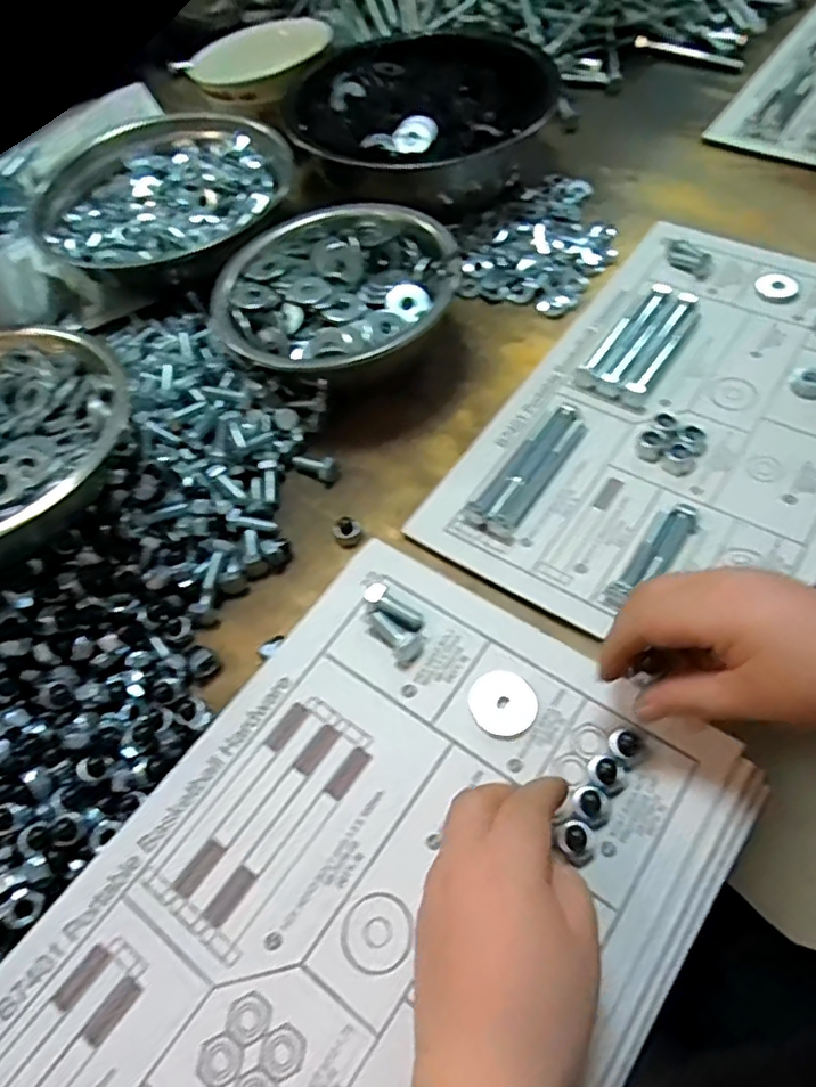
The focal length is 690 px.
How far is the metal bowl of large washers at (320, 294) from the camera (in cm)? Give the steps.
Opposite edges: (211, 294), (455, 294)
Real span ≈ 17.7 cm
Apparent span = 455 - 211 = 244 px
Depth = focal length × real span / apparent span = 690 × 17.7 / 244 = 50.1 cm
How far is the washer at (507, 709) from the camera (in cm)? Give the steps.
Opposite edges: (467, 704), (538, 704)
Real span ≈ 3.6 cm
Apparent span = 538 - 467 = 71 px
Depth = focal length × real span / apparent span = 690 × 3.6 / 71 = 35.0 cm
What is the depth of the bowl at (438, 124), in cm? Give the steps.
Opposite edges: (282, 108), (556, 108)
Real span ≈ 24.4 cm
Apparent span = 556 - 282 = 274 px
Depth = focal length × real span / apparent span = 690 × 24.4 / 274 = 61.4 cm
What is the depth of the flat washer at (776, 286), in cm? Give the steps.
Opposite edges: (754, 288), (799, 288)
Real span ≈ 3.5 cm
Apparent span = 799 - 754 = 45 px
Depth = focal length × real span / apparent span = 690 × 3.5 / 45 = 53.7 cm
